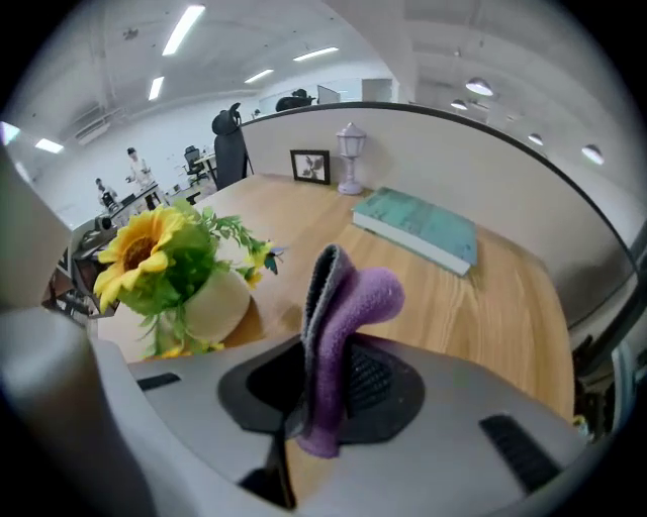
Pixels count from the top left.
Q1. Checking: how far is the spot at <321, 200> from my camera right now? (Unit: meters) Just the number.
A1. 0.409

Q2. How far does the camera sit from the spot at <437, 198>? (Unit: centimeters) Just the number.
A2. 34.9

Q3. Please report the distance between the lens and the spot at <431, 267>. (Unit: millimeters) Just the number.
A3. 231

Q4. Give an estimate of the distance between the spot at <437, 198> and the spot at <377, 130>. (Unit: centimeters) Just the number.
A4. 24.6

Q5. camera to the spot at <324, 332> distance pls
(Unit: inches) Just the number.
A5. 3.2

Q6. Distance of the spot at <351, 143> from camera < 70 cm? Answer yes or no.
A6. Yes.

